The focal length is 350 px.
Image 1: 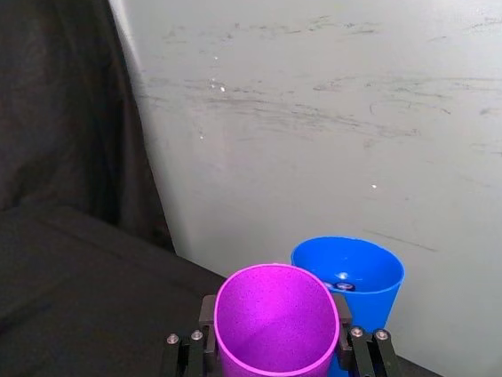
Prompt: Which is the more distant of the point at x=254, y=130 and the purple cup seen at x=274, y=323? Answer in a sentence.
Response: Of the point at x=254, y=130 and the purple cup seen at x=274, y=323, the one sitting further away is the point at x=254, y=130.

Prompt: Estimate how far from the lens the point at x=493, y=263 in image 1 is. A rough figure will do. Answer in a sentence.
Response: The camera depth at the point at x=493, y=263 in image 1 is 51 cm.

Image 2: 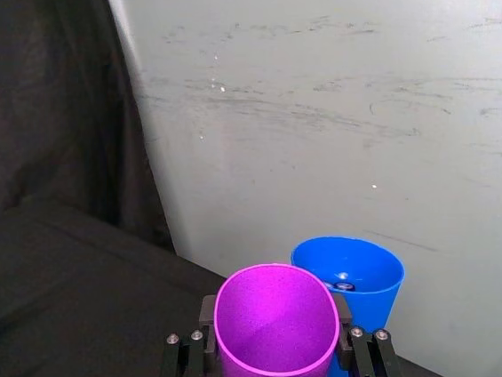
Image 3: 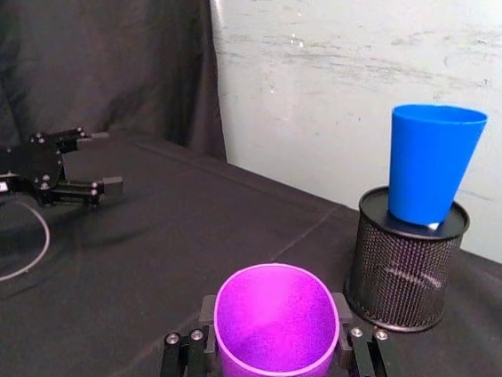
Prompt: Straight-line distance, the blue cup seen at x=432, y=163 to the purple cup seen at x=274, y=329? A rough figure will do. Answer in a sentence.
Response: The actual distance between the blue cup seen at x=432, y=163 and the purple cup seen at x=274, y=329 is close to 16 cm.

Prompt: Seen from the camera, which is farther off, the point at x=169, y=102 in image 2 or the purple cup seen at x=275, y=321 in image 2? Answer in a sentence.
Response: Ranking the point at x=169, y=102 in image 2 and the purple cup seen at x=275, y=321 in image 2 by depth, the farther comes out as the point at x=169, y=102 in image 2.

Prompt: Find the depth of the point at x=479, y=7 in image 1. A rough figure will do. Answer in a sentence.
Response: Seen from the camera, the point at x=479, y=7 in image 1 lies at a depth of 40 cm.

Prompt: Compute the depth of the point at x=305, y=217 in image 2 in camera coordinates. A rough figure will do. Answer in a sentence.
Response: The picture puts the point at x=305, y=217 in image 2 at a depth of 70 cm.

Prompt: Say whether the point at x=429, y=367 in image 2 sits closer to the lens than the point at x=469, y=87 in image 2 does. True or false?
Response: False

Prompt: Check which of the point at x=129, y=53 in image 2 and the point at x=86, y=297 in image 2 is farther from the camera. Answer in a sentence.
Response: Of the pair the point at x=129, y=53 in image 2 and the point at x=86, y=297 in image 2, the one farther out is the point at x=129, y=53 in image 2.

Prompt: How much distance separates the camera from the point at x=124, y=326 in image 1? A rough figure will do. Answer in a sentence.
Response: Measured from the camera, the point at x=124, y=326 in image 1 is 40 cm away.

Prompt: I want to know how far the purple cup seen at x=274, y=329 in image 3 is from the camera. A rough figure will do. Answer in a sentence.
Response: The range from the camera to the purple cup seen at x=274, y=329 in image 3 is 17 cm.

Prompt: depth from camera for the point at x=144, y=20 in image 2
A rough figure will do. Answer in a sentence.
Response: The camera sees the point at x=144, y=20 in image 2 at a depth of 77 cm.

